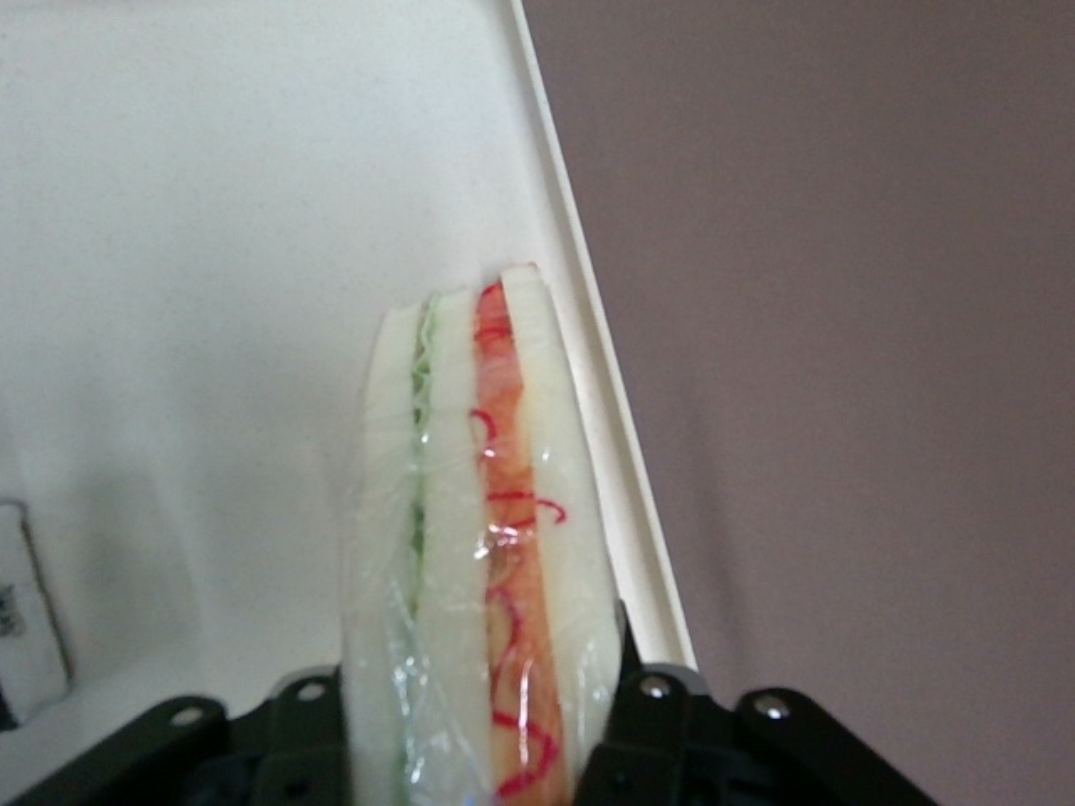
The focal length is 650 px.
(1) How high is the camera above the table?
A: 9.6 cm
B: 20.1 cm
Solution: B
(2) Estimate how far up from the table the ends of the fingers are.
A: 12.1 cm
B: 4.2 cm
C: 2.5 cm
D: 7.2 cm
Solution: B
